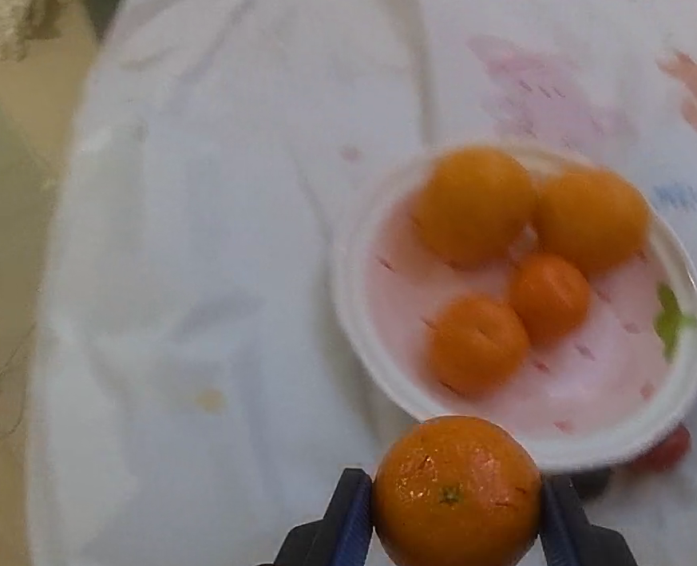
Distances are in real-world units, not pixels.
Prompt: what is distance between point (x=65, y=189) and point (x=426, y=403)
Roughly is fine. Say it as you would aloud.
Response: three hundred five millimetres

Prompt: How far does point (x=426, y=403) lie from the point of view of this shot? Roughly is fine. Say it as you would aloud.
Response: two hundred millimetres

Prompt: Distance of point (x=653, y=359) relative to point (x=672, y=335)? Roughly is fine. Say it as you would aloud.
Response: eighteen millimetres

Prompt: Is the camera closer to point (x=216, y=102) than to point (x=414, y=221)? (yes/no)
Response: no

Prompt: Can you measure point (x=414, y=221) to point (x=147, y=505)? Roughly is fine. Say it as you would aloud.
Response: one hundred ninety-four millimetres

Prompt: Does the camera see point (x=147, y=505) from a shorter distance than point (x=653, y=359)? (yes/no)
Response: yes

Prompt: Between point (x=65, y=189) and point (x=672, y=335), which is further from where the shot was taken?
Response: point (x=65, y=189)

